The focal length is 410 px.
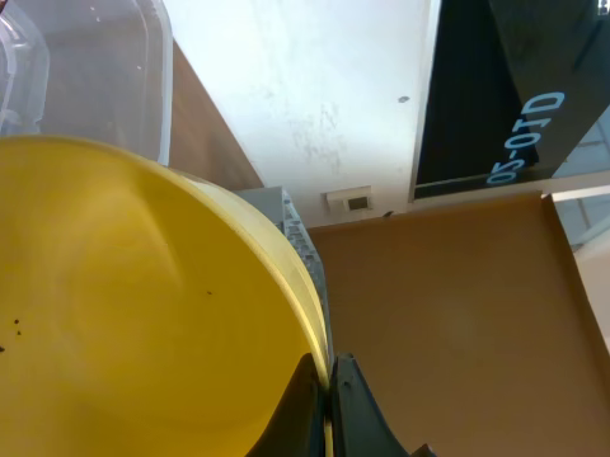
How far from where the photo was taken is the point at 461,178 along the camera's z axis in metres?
1.12

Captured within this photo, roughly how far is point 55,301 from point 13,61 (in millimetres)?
236

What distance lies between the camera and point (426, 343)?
1.06m

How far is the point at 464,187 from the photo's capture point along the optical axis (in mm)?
1163

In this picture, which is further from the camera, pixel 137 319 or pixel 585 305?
pixel 585 305

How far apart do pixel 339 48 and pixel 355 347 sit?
747 millimetres

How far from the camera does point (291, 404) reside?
0.07 m

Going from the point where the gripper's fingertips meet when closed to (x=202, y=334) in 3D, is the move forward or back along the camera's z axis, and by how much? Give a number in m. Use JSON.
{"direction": "forward", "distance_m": 0.043}

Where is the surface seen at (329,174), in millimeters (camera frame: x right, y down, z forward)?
(61, -129, 990)

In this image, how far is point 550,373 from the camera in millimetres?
988

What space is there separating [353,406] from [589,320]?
4.055ft

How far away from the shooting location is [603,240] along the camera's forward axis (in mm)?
1737

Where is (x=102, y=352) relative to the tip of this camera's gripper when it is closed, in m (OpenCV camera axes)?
(-0.071, 0.006, 0.043)

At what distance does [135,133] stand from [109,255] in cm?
15.8

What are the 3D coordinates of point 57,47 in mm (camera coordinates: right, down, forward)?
(-173, -127, 298)

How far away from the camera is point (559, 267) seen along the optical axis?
1.11 m

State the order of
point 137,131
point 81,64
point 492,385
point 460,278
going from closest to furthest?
point 137,131 → point 81,64 → point 492,385 → point 460,278

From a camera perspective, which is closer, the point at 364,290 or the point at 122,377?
the point at 122,377

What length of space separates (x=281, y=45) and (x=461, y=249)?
81.6cm

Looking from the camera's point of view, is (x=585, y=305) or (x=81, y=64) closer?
(x=81, y=64)

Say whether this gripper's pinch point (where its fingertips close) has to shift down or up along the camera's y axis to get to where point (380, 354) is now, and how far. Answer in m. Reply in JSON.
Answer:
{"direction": "down", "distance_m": 0.296}

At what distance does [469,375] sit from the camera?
1013 mm

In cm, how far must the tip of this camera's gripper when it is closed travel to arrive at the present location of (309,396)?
2.5

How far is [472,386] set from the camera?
100.1 cm

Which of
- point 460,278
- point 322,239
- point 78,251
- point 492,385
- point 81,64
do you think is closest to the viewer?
point 78,251

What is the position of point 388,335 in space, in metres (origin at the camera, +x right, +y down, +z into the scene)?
(0.223, 0.285, 1.084)

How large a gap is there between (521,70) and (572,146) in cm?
41.9
